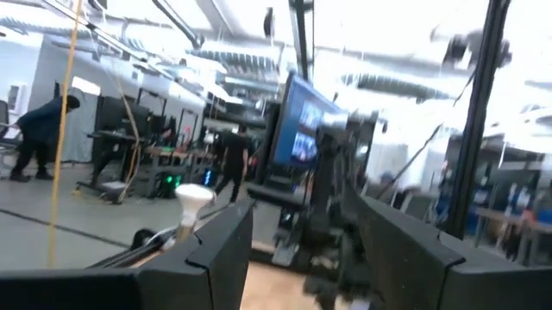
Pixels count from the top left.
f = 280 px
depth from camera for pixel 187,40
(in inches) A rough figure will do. Its depth is about 189in.
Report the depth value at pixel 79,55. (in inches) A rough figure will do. I'd say 177in.
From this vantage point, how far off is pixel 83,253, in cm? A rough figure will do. It's roughly 230cm from the lens.
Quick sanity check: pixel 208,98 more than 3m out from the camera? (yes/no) yes
